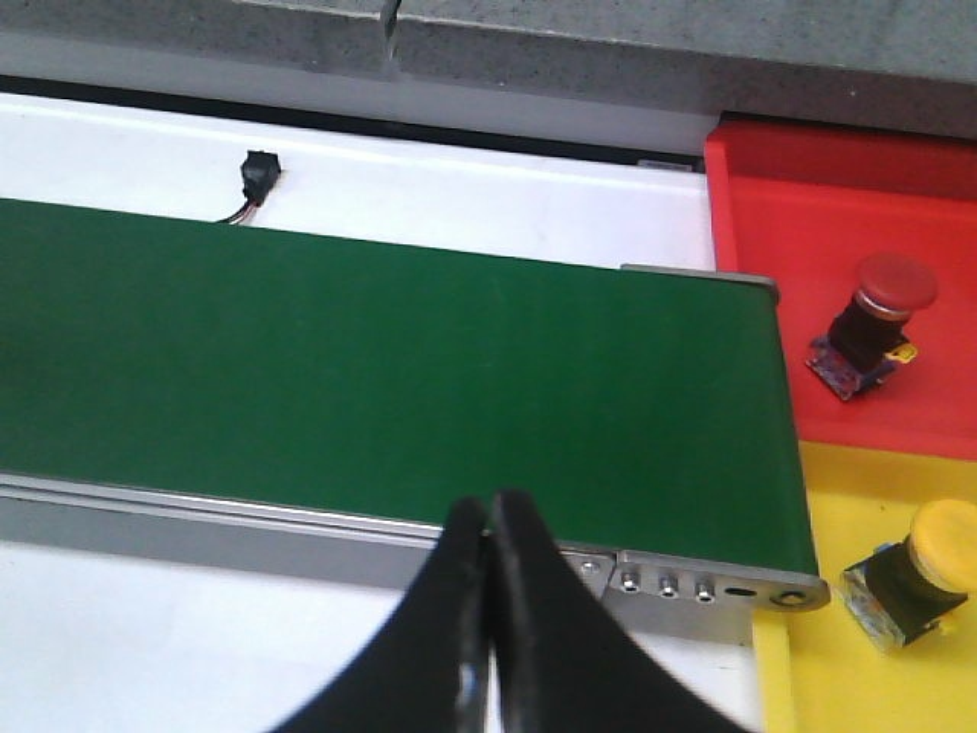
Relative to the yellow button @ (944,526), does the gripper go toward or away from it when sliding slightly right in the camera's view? toward
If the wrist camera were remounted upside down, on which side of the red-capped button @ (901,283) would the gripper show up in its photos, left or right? right
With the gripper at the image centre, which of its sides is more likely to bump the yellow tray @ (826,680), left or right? right
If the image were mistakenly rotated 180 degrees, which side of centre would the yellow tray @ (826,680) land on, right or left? left
